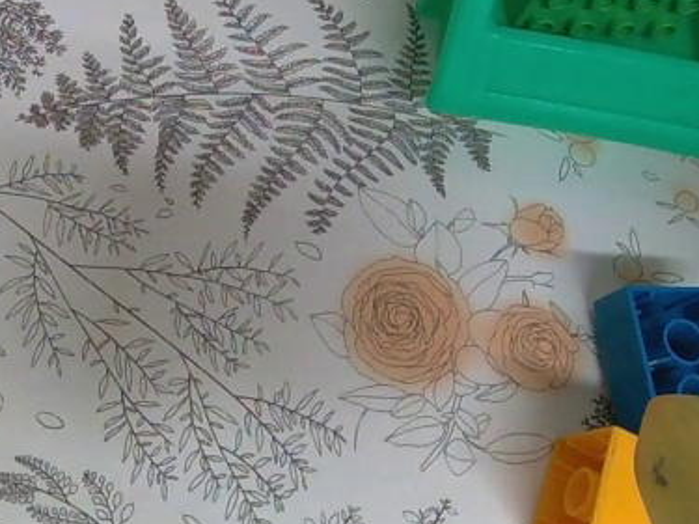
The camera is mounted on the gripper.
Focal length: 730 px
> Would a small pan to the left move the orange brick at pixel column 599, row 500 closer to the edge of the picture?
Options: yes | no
yes
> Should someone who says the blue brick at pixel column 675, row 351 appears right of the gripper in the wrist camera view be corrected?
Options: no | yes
no
